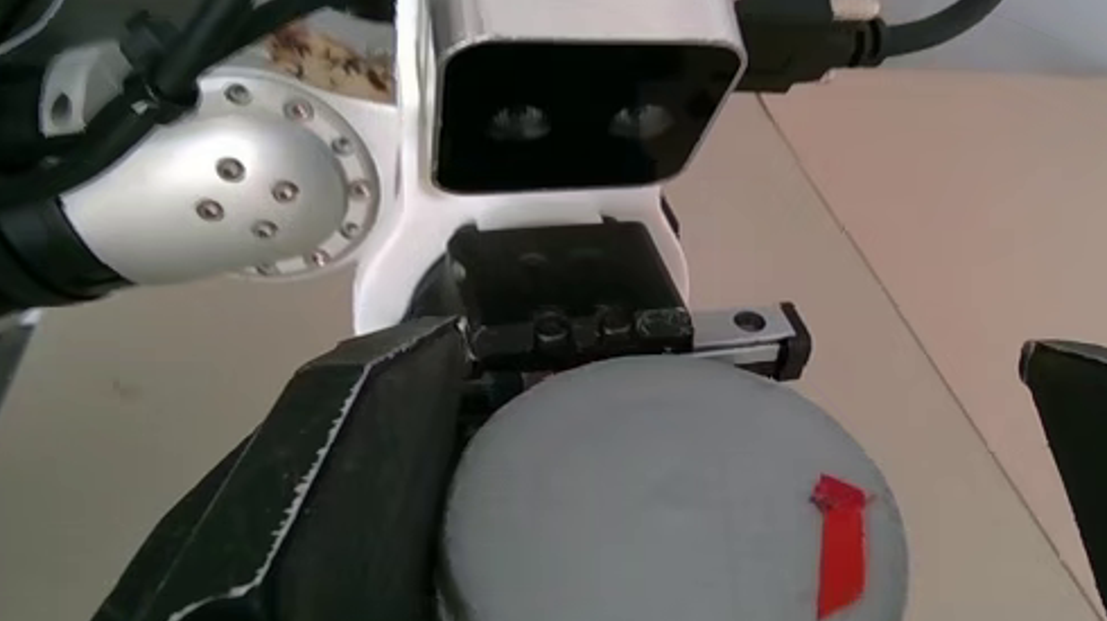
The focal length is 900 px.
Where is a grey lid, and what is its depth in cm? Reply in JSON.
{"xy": [665, 543], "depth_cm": 8.5}
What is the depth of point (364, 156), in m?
0.210
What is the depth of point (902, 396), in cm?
43.5
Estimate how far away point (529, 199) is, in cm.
15.4
